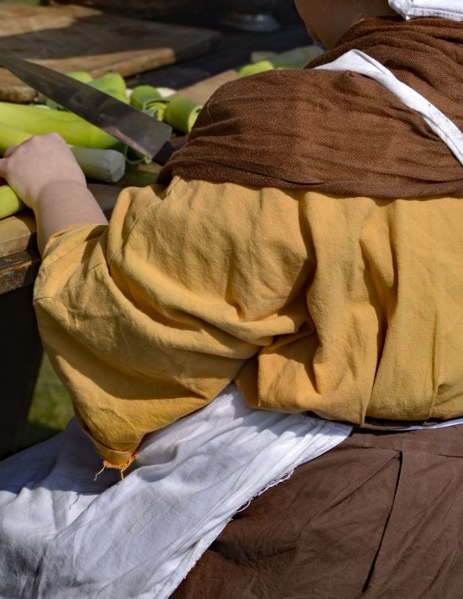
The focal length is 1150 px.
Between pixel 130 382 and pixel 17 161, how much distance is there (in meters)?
0.64

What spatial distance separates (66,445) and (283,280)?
0.65 m

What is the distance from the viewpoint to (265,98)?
1576 mm

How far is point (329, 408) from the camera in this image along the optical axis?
1597mm

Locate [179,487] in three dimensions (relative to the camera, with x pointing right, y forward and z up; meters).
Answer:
(-0.08, 1.71, -0.28)

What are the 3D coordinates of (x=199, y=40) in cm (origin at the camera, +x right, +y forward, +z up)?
(-9, 340, 77)

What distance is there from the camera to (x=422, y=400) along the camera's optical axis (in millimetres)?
1626

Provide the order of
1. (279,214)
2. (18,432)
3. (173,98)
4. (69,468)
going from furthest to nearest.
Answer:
(18,432)
(173,98)
(69,468)
(279,214)

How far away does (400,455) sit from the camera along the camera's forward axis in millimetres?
1683

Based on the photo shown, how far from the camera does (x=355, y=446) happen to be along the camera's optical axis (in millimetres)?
1687

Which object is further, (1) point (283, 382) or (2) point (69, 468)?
(2) point (69, 468)

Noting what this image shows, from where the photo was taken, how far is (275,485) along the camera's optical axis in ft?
5.53

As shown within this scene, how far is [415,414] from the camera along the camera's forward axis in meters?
1.65

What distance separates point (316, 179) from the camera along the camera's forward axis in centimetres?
151

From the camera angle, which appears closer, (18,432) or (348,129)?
(348,129)

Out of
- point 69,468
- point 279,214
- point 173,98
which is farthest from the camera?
point 173,98

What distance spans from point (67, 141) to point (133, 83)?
27.7 inches

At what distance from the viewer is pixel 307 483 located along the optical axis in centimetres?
167

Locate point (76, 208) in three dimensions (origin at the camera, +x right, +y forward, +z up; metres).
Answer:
(-0.27, 2.00, 0.16)

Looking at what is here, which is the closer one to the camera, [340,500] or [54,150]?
[340,500]

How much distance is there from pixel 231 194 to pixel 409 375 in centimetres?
35

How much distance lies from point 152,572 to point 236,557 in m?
0.12

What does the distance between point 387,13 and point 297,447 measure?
66 cm
